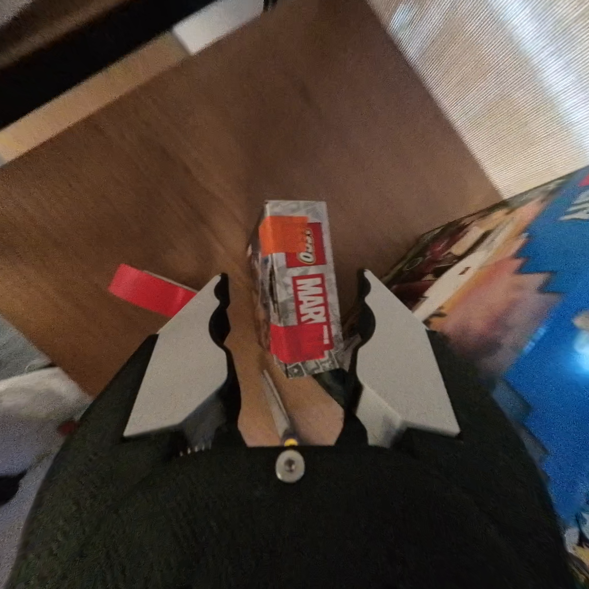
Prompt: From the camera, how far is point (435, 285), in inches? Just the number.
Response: 8.2

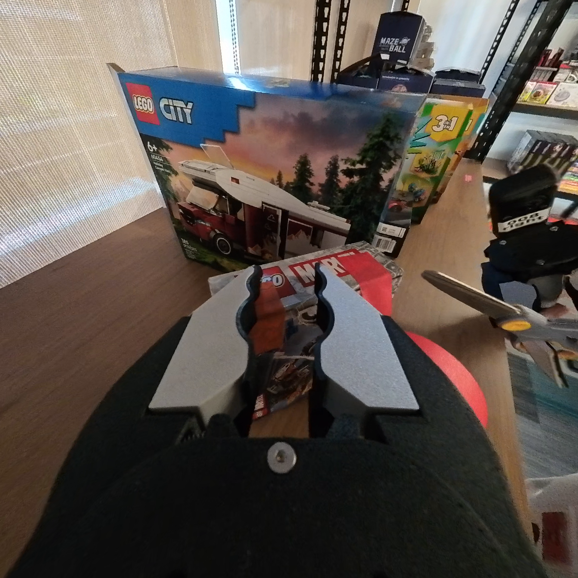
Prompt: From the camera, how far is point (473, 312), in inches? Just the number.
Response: 13.1

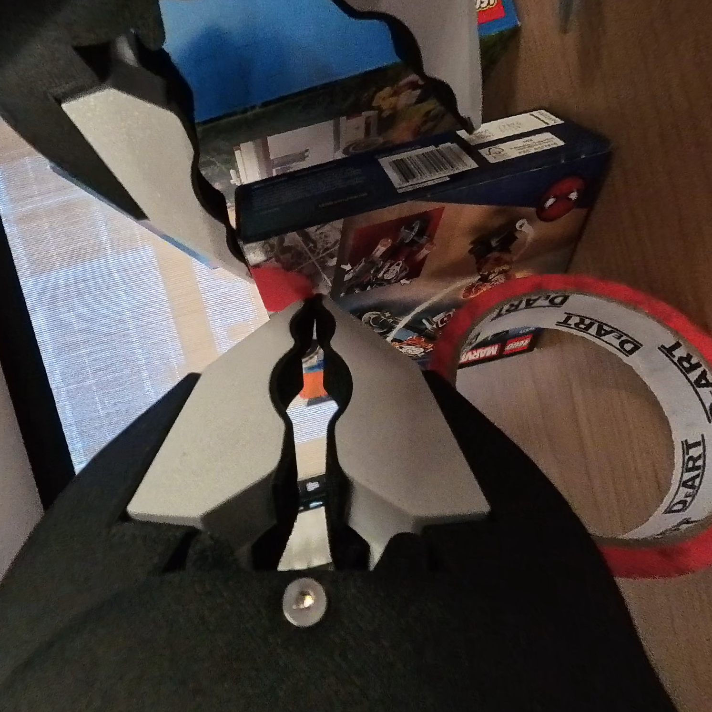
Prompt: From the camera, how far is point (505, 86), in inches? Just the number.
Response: 7.6

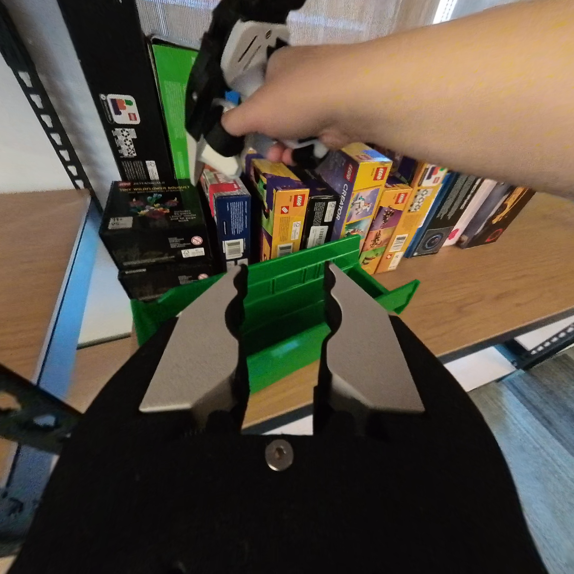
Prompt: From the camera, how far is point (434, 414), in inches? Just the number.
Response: 2.4

